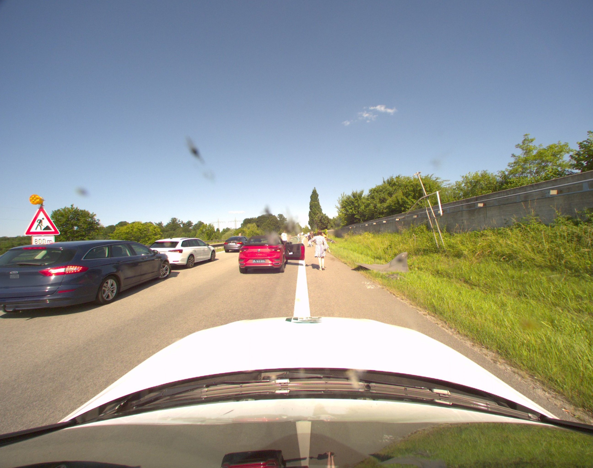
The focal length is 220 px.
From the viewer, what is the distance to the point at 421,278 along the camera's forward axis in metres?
6.92

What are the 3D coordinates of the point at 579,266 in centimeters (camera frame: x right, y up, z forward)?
(604, -73, 480)

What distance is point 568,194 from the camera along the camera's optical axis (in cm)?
612

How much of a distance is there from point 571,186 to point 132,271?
12191 mm

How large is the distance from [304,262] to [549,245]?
29.3 ft

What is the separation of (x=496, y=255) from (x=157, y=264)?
36.2 feet

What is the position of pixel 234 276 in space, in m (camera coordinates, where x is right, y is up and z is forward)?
(-2.45, -1.60, 8.28)

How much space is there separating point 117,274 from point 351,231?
27652 mm

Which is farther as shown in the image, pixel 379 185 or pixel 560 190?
pixel 379 185

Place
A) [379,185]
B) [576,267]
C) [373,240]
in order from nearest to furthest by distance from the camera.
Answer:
1. [576,267]
2. [373,240]
3. [379,185]

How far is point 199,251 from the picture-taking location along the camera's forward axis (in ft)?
38.1

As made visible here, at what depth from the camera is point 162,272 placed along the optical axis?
7966mm

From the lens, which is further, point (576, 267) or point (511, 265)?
point (511, 265)

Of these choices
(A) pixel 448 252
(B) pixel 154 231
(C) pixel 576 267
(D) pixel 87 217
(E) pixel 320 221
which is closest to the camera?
(C) pixel 576 267

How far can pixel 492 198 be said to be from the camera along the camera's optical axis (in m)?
8.22

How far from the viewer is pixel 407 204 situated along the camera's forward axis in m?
17.7

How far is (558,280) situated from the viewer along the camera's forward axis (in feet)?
15.8

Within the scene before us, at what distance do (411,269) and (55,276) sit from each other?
10295 millimetres

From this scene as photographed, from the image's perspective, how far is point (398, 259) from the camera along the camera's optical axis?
34.4 ft

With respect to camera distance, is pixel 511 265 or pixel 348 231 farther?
pixel 348 231

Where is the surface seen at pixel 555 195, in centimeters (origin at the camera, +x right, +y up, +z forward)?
(710, 102, 617)

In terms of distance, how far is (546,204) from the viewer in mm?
6696

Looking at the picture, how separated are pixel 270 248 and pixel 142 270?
4.02 meters
